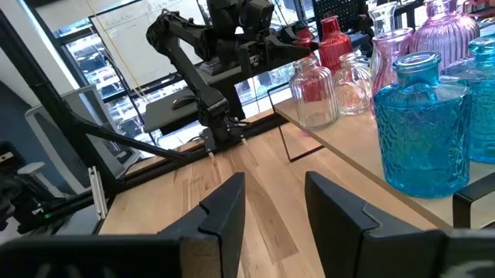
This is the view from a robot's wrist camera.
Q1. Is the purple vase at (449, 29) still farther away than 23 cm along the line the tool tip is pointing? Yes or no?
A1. no

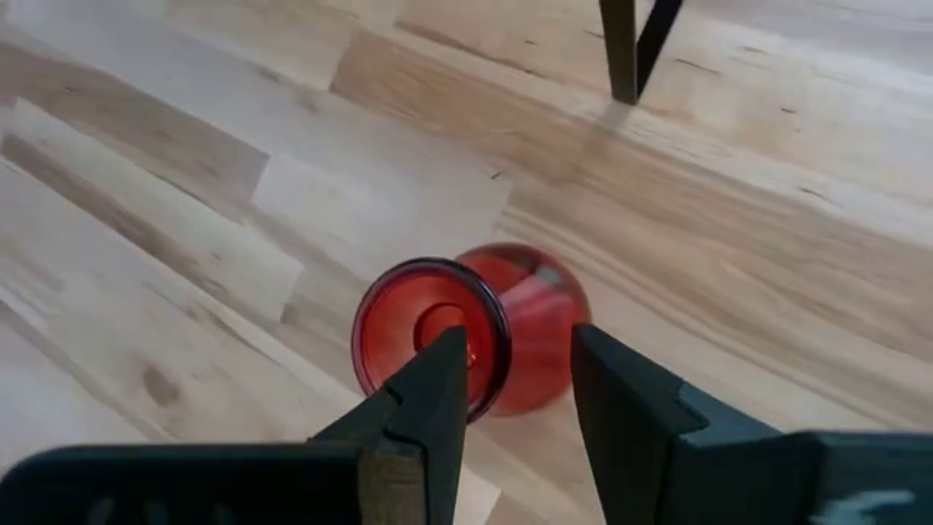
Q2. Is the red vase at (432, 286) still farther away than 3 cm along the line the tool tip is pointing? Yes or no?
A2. no

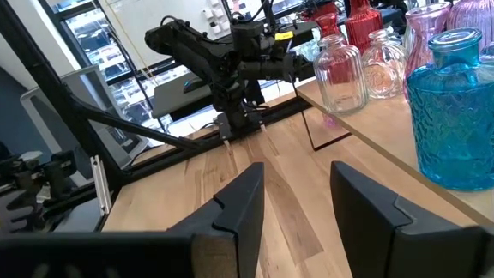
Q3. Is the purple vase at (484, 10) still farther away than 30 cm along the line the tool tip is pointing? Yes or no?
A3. no

